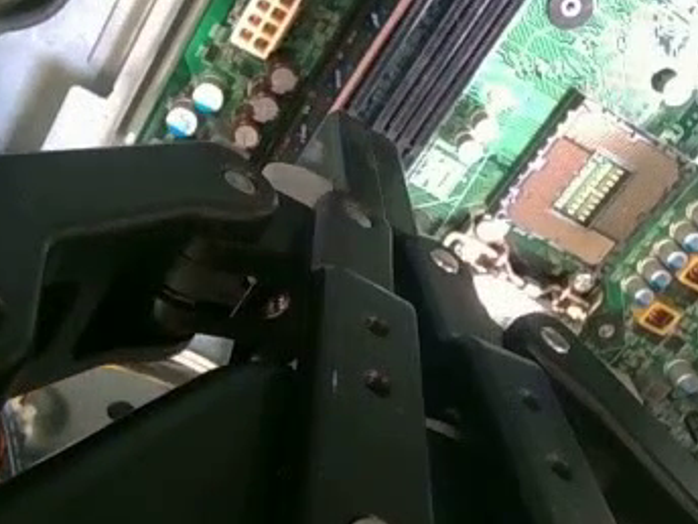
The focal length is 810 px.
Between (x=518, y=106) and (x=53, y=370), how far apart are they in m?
0.16

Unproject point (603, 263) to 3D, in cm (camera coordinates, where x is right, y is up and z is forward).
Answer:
(7.6, 0.0, 24.3)

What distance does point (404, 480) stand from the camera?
0.240 ft

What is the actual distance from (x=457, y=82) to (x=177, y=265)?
0.406ft

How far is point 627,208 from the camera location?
0.23 meters

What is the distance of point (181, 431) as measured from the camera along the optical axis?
7.6 cm

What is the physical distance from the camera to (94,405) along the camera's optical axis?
10.82 inches

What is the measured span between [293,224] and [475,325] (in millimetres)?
29

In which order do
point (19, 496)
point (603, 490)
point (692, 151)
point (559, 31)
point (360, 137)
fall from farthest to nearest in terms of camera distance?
point (692, 151) > point (559, 31) > point (360, 137) > point (603, 490) > point (19, 496)

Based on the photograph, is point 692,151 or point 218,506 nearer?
point 218,506

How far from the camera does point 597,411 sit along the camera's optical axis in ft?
0.35

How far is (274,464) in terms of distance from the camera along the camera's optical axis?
0.256 feet

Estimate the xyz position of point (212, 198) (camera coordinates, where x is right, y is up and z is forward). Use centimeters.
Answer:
(-1.7, 0.8, 10.1)

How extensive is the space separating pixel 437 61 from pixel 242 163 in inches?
4.02

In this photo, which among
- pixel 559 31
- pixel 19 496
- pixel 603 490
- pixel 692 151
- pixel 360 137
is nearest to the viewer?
pixel 19 496

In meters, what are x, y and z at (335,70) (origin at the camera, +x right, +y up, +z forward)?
(-0.003, 0.047, 0.193)

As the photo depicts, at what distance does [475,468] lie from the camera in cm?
8.8

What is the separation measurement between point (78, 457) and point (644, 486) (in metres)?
0.07

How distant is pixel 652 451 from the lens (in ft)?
0.34

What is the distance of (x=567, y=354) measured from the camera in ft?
0.38

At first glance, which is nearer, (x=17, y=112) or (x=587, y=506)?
(x=587, y=506)

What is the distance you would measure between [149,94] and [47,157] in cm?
13.0

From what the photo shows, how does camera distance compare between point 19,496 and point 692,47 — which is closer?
point 19,496
